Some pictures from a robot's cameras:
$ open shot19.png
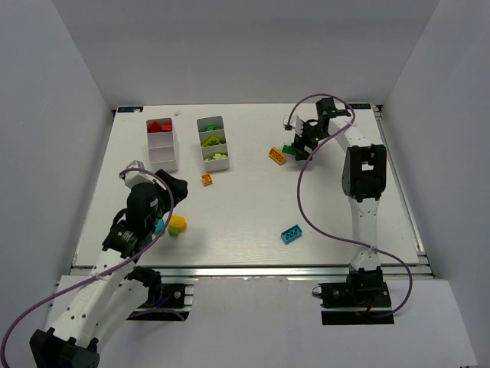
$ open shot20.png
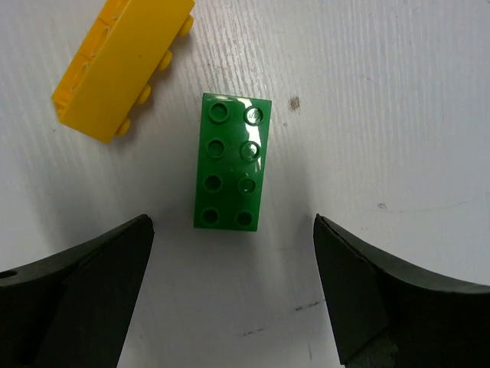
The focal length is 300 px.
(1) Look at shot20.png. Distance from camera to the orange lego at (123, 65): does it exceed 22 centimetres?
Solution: nope
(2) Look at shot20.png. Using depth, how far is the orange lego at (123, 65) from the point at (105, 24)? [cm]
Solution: 3
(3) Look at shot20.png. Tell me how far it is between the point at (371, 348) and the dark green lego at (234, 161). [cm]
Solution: 9
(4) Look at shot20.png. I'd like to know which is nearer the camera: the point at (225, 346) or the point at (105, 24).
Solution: point at (105, 24)
